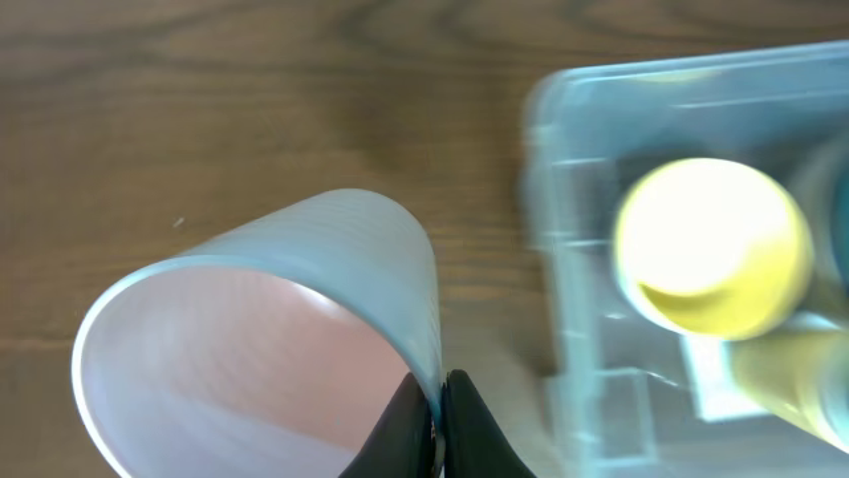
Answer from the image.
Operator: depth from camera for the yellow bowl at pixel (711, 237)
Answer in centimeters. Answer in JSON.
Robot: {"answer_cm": 32.3}
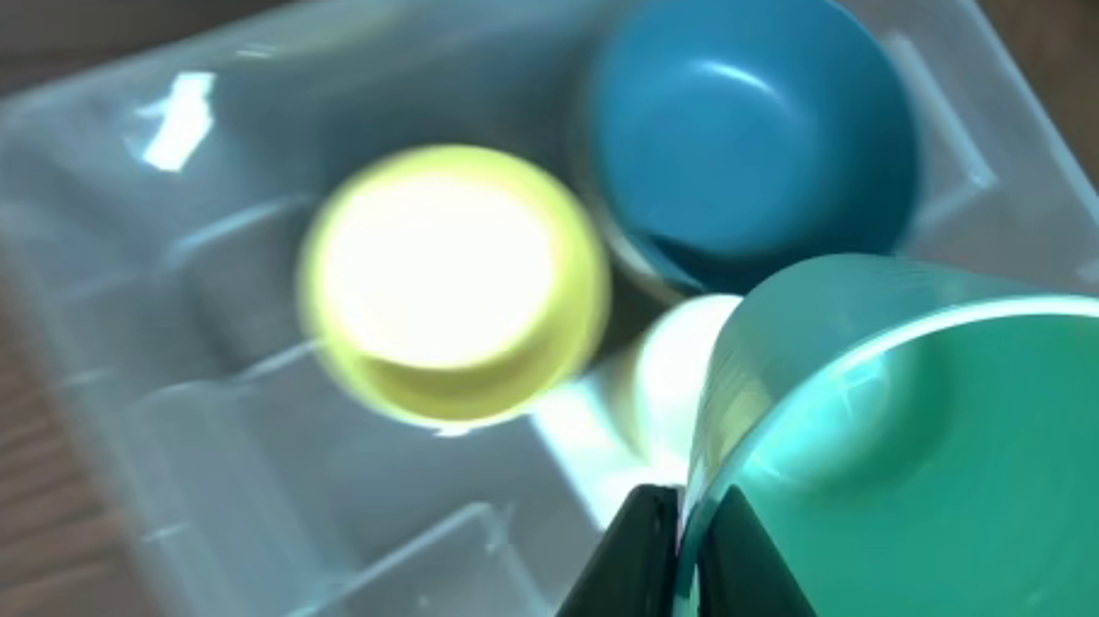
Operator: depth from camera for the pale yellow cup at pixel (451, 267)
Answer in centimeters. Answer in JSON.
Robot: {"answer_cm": 37.1}
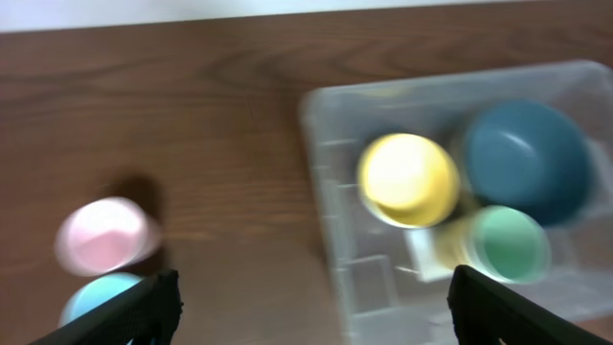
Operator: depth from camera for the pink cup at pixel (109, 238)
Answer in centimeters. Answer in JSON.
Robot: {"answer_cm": 36.8}
